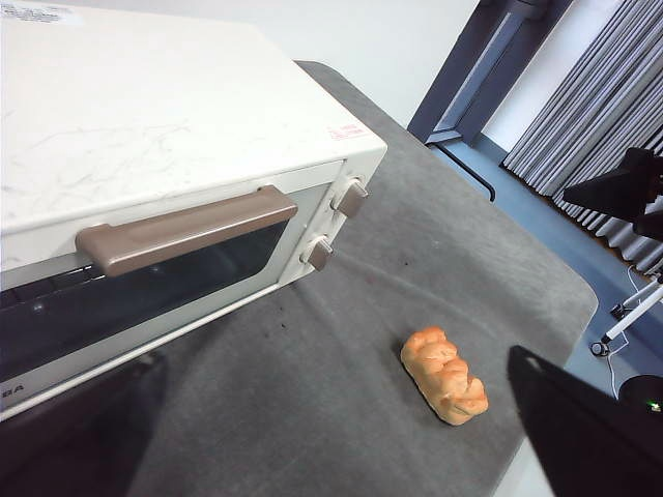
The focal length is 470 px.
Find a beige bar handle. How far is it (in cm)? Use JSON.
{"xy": [185, 230], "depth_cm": 25.8}
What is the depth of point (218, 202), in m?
0.288
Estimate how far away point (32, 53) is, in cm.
29.3
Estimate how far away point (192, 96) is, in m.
0.339
